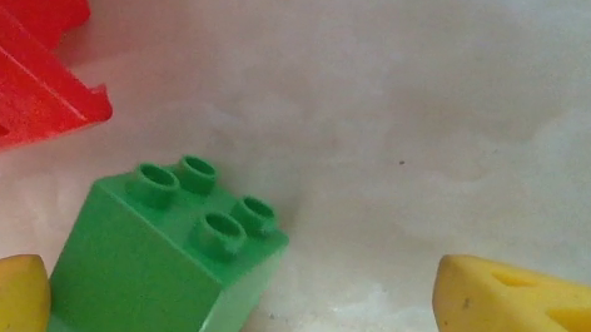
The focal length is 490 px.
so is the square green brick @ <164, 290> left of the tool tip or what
Yep.
